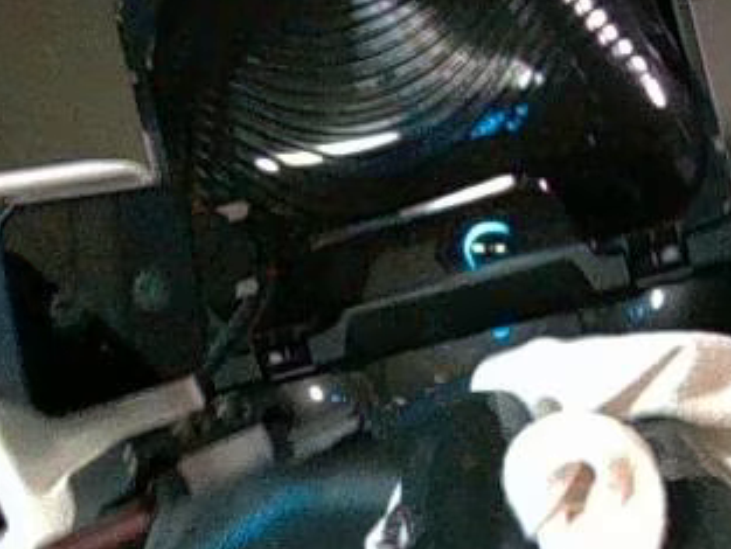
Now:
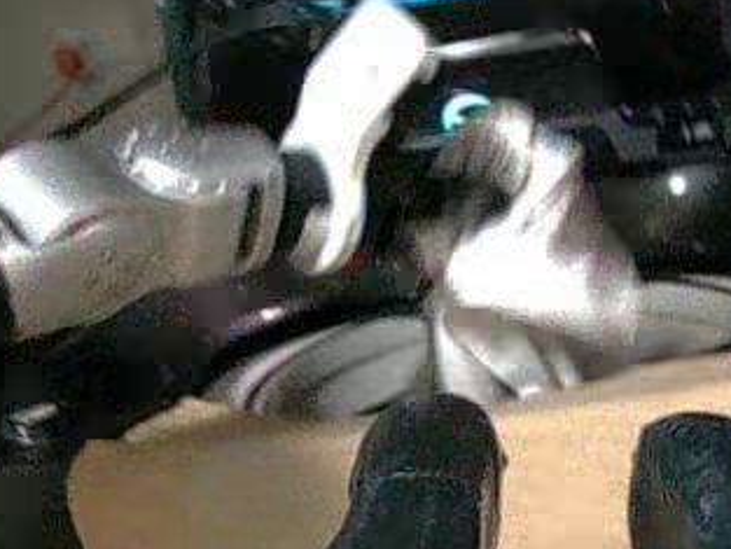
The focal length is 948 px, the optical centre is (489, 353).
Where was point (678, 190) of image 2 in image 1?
[659, 308]
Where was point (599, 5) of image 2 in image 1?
[553, 152]
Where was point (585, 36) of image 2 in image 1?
[541, 183]
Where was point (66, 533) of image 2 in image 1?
out of view
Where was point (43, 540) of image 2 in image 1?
out of view
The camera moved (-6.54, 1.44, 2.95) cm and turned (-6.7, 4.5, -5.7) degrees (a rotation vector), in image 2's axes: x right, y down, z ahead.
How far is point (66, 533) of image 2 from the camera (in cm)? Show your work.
In image 1: out of view, so can't triangulate
Depth by eye ≈ 47.5 cm
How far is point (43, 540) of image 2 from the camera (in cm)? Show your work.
In image 1: out of view, so can't triangulate
Depth by eye ≈ 47.7 cm
